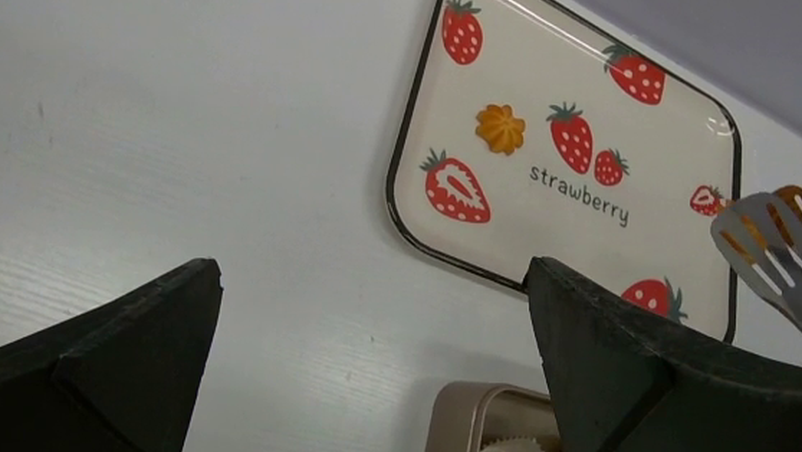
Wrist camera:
L/R offset from the fingertips to the tray @ [549, 141] (centimeters; positive means left) = -13.7
fingers to the tray @ [549, 141] forward along the tool axis (centimeters) = 25.9
